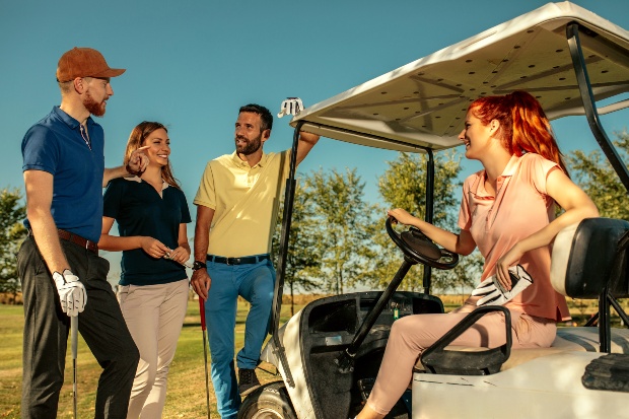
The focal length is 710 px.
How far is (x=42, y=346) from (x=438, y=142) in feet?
7.98

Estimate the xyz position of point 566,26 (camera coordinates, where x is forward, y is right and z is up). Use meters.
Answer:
(2.35, 0.84, 0.61)

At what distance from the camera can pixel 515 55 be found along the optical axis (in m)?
2.78

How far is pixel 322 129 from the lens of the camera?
3865 mm

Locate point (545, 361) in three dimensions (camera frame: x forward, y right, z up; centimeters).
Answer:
(231, 76, -50)

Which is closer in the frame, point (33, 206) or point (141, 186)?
point (33, 206)

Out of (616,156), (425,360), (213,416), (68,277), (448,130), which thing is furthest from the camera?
(213,416)

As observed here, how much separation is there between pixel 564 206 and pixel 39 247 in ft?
7.39

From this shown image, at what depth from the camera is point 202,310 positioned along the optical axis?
484 centimetres

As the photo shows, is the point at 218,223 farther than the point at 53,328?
Yes

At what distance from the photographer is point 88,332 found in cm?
345

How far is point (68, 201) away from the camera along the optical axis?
11.3 feet

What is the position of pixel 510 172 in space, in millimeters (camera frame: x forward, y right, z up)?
(2770, 769, 143)

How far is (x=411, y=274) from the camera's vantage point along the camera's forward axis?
20.8 m

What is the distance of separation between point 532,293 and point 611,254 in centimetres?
53

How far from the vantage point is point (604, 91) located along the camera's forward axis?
3.32 metres

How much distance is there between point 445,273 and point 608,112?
18507 millimetres

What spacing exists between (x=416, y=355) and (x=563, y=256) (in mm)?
796

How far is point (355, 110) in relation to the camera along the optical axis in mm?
3605

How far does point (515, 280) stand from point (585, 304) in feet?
76.6

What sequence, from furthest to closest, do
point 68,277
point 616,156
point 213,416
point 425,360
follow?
point 213,416 → point 68,277 → point 425,360 → point 616,156

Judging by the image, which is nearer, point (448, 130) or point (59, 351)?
point (59, 351)

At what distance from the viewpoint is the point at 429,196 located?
14.2 ft
